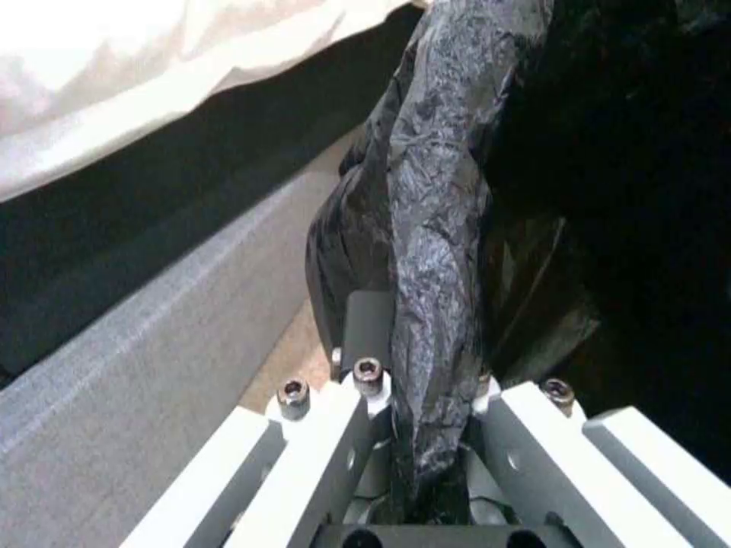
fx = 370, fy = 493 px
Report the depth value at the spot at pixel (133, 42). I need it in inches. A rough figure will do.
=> 10 in
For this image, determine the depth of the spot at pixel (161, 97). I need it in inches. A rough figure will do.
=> 11 in
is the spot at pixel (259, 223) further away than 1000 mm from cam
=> no
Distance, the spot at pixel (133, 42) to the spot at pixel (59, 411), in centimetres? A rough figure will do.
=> 22 cm
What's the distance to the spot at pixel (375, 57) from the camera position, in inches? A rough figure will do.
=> 22 in
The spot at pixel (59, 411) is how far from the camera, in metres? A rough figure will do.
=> 0.30 m
